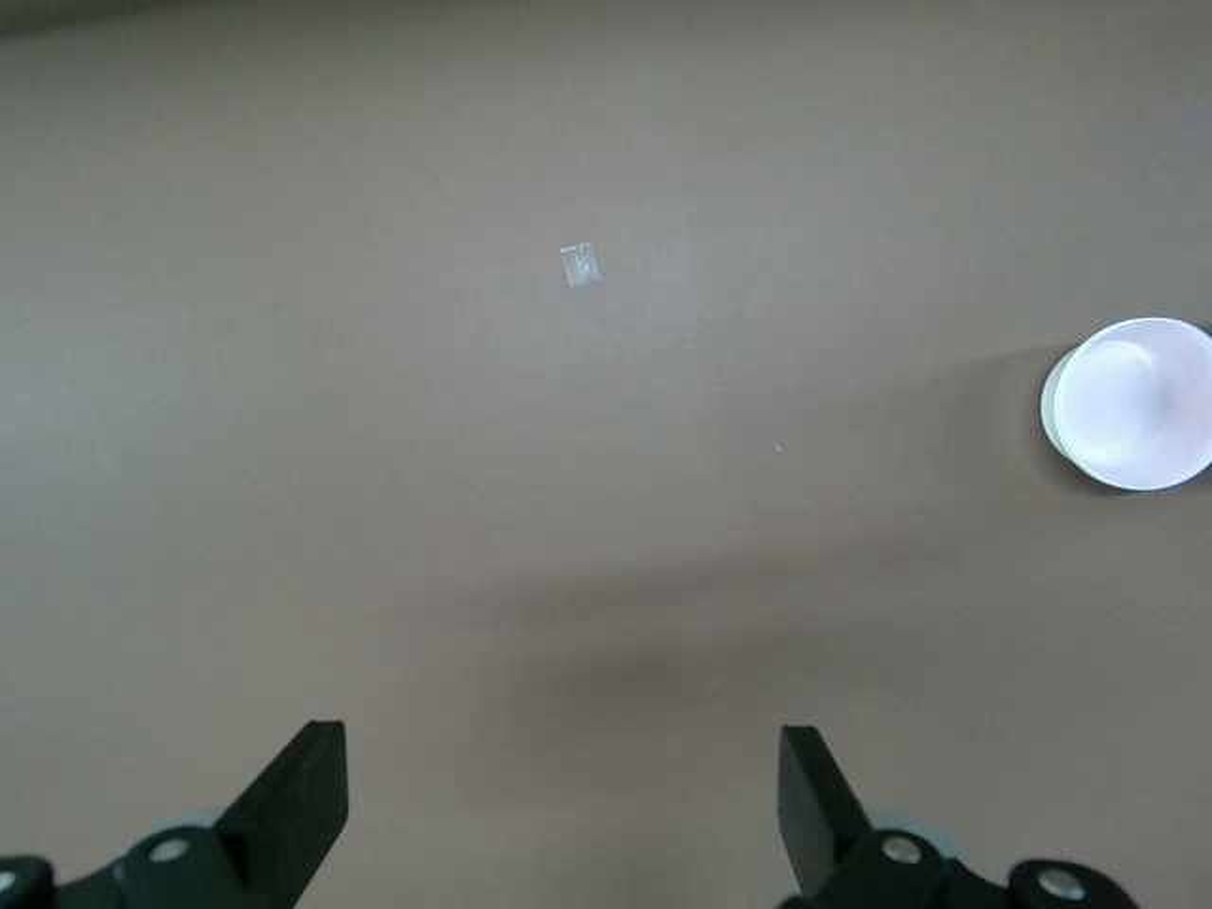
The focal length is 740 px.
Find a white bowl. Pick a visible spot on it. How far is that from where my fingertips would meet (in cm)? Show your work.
Where the fingertips would meet: at (565, 740), depth ≈ 16.4 cm
White bowl: at (1125, 406), depth ≈ 54.4 cm
Forward = object depth − fingertip depth = 54.4 − 16.4 = 38.0 cm
Right of the fingertips ≈ 39.5 cm
Down from the fingertips ≈ -10.5 cm
Total distance = √(forward² + right² + down²) = √(38.0² + 39.5² + (-10.5)²) = 55.8 cm
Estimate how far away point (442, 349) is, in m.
0.58
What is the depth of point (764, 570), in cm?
58.1
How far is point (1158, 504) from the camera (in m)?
0.56
